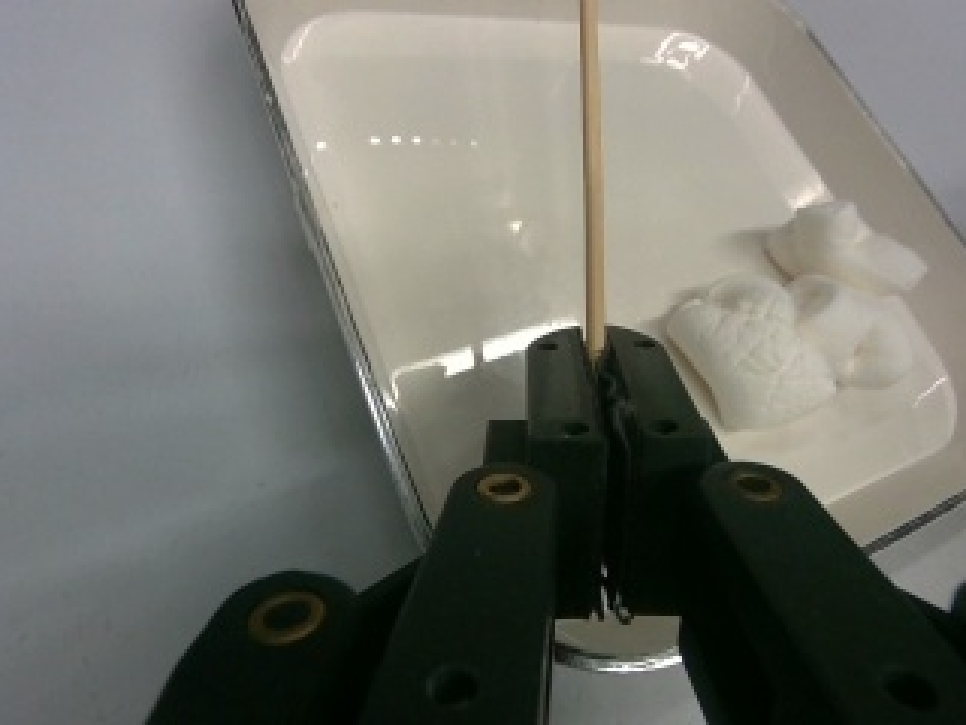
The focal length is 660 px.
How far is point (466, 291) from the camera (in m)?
0.123
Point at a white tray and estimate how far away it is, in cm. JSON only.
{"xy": [418, 89], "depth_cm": 14.3}
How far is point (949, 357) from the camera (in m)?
0.160
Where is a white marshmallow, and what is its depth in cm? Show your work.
Location: (765, 370)
Opposite edges: (713, 290), (792, 418)
Size in pixels = √((792 − 713)² + (418 − 290)²) = 150 px
Real size ≈ 2.9 cm
Depth = focal length × real size / size in pixels = 660 × 2.9 / 150 = 12.8 cm
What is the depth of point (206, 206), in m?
0.114
